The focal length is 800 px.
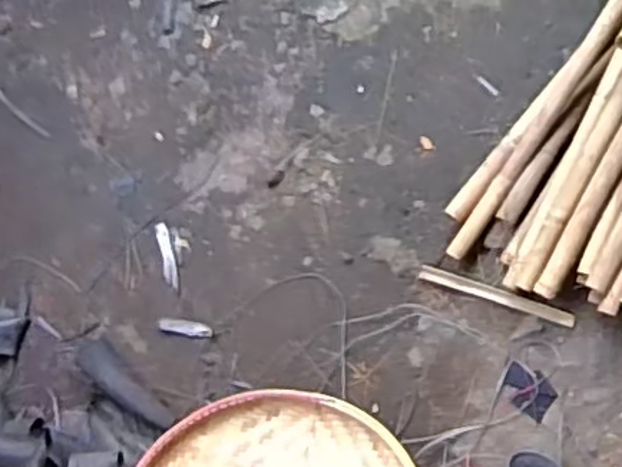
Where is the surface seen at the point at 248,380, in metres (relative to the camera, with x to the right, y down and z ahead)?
(-0.112, 0.268, 1.462)

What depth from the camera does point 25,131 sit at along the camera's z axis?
1.673 metres

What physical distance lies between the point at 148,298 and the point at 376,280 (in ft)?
1.412

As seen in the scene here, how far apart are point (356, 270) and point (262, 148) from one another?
31.6 centimetres

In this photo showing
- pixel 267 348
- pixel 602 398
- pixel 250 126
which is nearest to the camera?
pixel 602 398

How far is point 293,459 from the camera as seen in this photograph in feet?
4.556

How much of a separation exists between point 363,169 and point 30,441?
0.778m

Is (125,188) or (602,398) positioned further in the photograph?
(125,188)

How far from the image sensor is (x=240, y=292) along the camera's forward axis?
150.9 centimetres

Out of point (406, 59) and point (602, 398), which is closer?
point (602, 398)

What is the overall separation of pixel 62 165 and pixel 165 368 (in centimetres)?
45.2

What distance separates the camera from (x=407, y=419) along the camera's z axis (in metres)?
1.386

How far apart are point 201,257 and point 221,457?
15.17 inches

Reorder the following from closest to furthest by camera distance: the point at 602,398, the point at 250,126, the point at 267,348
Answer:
the point at 602,398, the point at 267,348, the point at 250,126

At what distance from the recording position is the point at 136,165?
1.621 meters

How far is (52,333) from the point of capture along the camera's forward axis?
1.537 metres

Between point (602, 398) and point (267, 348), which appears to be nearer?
point (602, 398)

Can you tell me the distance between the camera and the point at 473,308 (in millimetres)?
1405

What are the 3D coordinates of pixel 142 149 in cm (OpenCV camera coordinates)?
(-31.8, -15.7, 162.5)

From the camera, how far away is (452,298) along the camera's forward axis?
4.663ft

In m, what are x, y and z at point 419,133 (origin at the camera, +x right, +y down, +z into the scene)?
(0.206, -0.186, 1.520)

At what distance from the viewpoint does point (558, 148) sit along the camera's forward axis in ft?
4.461

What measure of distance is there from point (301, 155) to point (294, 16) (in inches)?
11.03
